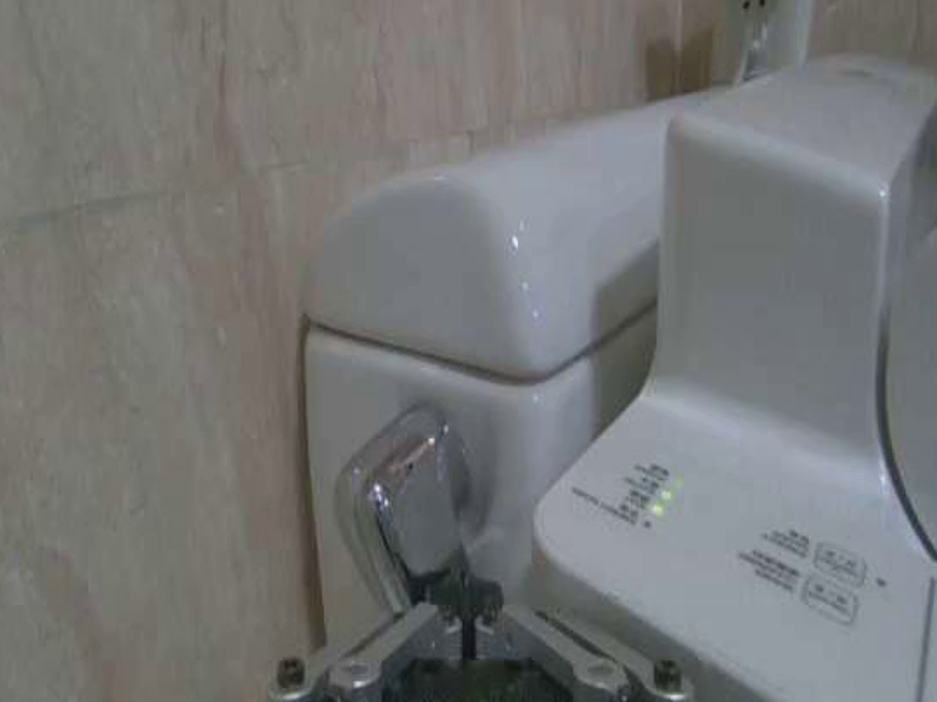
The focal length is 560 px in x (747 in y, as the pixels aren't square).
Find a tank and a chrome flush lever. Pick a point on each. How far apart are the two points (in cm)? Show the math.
Tank: at (482, 290), depth ~ 20.9 cm
Chrome flush lever: at (402, 489), depth ~ 20.4 cm
Gap in the image plane ~ 6.2 cm
Depth gap = 20.9 - 20.4 = 0.5 cm
Distance = sqrt(gap in the image plane**2 + depth gap**2) = sqrt(6.2**2 + 0.5**2) = 6.2 cm
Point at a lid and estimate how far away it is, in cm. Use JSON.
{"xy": [501, 262], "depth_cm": 20.3}
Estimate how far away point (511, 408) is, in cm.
21.5
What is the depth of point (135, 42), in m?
0.24
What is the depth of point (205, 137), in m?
0.26
